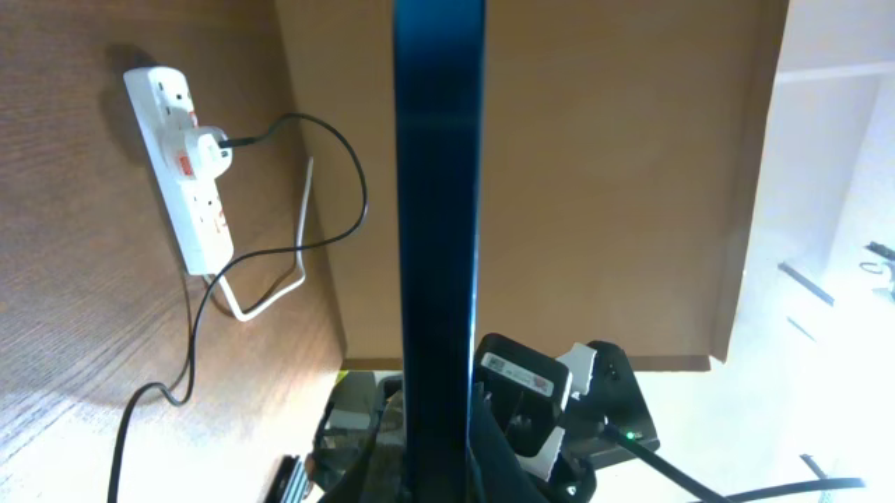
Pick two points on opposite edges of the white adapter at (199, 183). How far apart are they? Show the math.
Physical span ≈ 20.5 cm
Edge pixels: (161, 67), (226, 262)
Apparent span = √((226 - 161)² + (262 - 67)²) = 206 px
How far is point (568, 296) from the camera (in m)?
0.913
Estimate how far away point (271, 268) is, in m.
0.674
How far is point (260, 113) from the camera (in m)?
0.672
